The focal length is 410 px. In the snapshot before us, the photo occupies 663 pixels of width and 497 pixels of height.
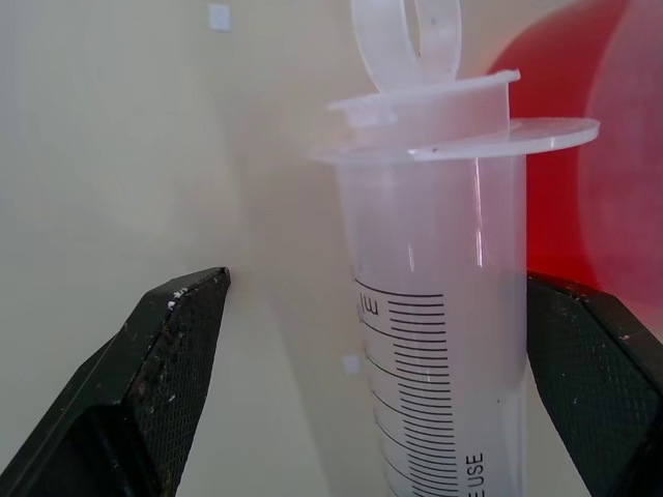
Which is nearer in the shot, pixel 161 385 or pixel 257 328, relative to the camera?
pixel 161 385

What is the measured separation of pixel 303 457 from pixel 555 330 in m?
0.08

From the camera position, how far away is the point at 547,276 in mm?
89

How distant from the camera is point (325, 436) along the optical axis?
11.6cm

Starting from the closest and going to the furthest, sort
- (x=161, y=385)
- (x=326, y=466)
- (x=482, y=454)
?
(x=161, y=385) < (x=482, y=454) < (x=326, y=466)

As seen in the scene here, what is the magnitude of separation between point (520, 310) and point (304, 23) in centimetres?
7.9

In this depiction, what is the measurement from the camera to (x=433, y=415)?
0.08 meters

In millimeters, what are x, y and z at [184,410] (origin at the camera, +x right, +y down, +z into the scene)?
(-26, 28, 71)

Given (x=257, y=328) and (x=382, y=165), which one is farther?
(x=257, y=328)

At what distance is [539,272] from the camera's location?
0.303 ft

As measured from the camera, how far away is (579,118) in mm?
81

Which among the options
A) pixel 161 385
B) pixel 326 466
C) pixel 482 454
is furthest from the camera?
pixel 326 466

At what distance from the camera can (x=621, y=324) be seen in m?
0.07

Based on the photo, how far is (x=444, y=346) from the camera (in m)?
0.08

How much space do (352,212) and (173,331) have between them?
1.57 inches

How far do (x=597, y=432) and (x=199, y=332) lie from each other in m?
0.07

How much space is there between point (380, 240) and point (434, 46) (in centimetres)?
4.0

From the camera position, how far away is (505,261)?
78 mm

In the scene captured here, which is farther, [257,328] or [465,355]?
[257,328]

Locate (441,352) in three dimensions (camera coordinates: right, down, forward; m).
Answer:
(0.021, 0.020, 0.079)

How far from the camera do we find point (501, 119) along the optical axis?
0.254 ft

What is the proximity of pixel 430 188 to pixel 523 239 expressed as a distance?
26 mm

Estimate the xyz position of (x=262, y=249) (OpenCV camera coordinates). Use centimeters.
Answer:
(-1.7, 0.0, 10.2)
